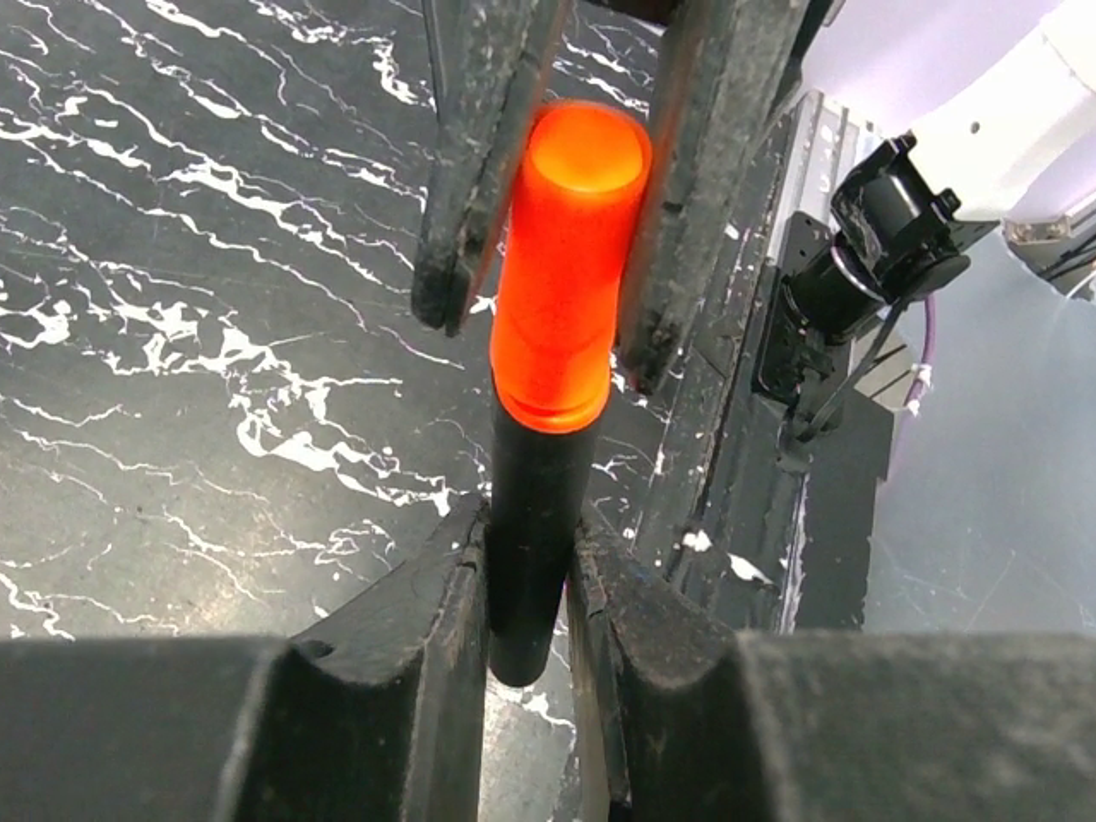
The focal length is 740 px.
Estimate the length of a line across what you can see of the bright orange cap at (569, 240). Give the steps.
Actual size ≈ 3.9 cm
Edge pixels: (535, 428), (595, 105)
Size in the image = √((595 - 535)² + (428 - 105)²) = 329 px
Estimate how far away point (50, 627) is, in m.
0.30
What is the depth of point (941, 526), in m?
0.51
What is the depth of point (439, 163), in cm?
7.2
